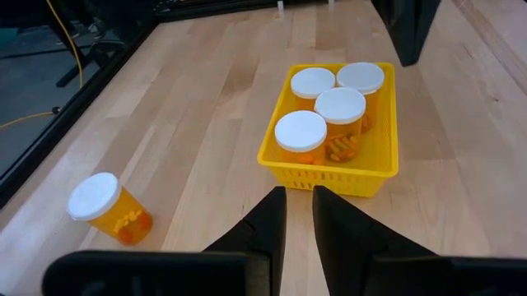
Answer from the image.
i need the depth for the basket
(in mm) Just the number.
210
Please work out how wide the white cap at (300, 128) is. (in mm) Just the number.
43
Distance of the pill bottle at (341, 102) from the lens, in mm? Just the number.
242
